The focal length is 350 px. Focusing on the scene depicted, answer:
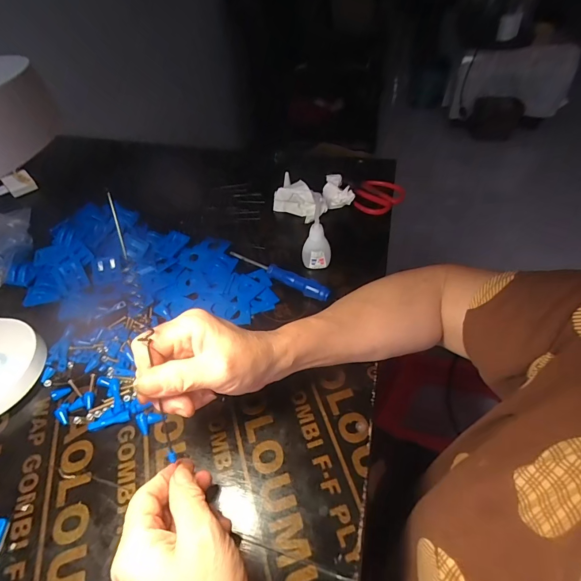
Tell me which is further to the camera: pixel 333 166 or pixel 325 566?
pixel 333 166

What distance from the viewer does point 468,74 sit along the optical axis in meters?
1.841

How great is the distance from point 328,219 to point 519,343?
12.51 inches

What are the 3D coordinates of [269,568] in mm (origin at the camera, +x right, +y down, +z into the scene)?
(-15, 204, 258)

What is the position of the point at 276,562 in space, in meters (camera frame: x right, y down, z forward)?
(-0.010, 0.201, 0.261)

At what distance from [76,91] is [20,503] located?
106.6 centimetres

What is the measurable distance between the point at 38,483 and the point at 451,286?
0.416 metres

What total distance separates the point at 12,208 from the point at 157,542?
2.102ft

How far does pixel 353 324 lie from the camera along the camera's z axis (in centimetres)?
32.4

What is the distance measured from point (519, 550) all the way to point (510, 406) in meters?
0.102

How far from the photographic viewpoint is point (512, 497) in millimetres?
223

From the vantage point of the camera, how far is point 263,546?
10.52 inches

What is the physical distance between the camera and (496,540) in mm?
218

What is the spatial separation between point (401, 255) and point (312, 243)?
4.397 feet

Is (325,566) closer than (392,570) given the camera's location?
Yes

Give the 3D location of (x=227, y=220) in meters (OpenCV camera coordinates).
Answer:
(-0.095, -0.105, 0.528)

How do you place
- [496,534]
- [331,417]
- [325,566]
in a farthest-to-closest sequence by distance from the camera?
[331,417] → [325,566] → [496,534]

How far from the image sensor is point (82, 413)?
1.122 feet

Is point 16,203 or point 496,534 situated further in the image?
point 16,203

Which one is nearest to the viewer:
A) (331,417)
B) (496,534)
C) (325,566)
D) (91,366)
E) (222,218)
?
(496,534)

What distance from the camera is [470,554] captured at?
0.231 meters

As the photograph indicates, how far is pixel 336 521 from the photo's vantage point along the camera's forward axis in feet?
0.904

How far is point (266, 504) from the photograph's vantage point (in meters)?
0.286
